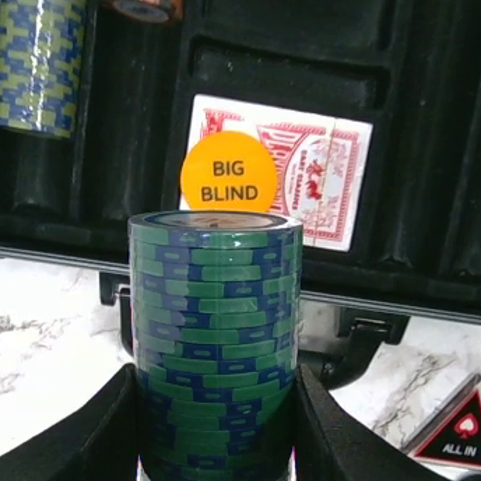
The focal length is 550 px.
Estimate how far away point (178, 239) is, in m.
0.11
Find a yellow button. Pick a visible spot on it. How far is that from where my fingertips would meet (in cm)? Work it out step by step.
Where the fingertips would meet: pixel (218, 376), depth ≈ 14.9 cm
Yellow button: pixel (228, 174), depth ≈ 27.3 cm
Ahead = object depth − fingertip depth = 27.3 − 14.9 = 12.4 cm
Right of the fingertips ≈ -0.1 cm
Down from the fingertips ≈ -8.5 cm
Straight-line distance = √(ahead² + right² + down²) = √(12.4² + (-0.1)² + (-8.5)²) = 15.0 cm
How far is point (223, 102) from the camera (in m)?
0.27
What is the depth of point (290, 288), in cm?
12.1
